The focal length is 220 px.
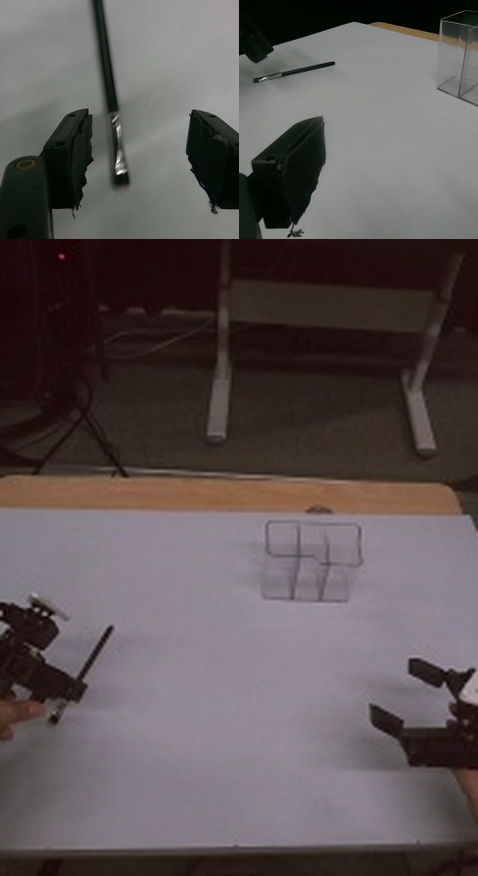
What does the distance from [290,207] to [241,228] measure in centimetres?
2.1

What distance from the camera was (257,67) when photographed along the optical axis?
48.6 centimetres

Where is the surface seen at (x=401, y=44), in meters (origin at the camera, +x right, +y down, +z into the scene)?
(0.101, -0.174, 0.492)

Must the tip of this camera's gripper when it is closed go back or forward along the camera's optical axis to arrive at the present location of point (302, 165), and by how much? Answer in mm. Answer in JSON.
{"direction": "back", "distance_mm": 35}

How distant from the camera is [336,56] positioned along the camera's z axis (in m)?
0.479

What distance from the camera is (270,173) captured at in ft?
0.214

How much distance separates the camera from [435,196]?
0.607 feet

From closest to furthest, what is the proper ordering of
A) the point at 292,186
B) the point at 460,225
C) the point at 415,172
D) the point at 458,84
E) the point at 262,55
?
the point at 292,186 → the point at 460,225 → the point at 415,172 → the point at 458,84 → the point at 262,55

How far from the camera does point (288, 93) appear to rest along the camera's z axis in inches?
14.79

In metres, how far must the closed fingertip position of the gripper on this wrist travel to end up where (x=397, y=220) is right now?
0.101

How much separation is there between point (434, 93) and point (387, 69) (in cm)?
11.5

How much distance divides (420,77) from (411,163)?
18.9cm

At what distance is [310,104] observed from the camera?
1.114 feet

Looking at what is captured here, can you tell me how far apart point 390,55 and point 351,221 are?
351mm

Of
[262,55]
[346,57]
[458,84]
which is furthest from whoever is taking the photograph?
[346,57]

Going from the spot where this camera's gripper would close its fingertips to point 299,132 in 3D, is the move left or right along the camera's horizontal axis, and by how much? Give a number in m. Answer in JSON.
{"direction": "left", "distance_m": 0.045}

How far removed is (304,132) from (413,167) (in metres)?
0.159

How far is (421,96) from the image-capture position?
1.018ft

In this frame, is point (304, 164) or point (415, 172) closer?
point (304, 164)

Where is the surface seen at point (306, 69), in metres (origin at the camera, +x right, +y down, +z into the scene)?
(-0.099, -0.097, 0.435)

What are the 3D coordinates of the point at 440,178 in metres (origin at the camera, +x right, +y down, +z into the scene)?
(0.079, 0.057, 0.198)

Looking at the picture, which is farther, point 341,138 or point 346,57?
point 346,57

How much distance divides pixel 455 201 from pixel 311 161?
0.492 feet

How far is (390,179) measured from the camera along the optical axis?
8.19 inches

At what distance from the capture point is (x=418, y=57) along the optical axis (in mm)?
421

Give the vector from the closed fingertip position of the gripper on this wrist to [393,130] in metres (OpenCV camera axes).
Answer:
(0.020, 0.006, 0.153)

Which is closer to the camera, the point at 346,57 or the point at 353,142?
the point at 353,142
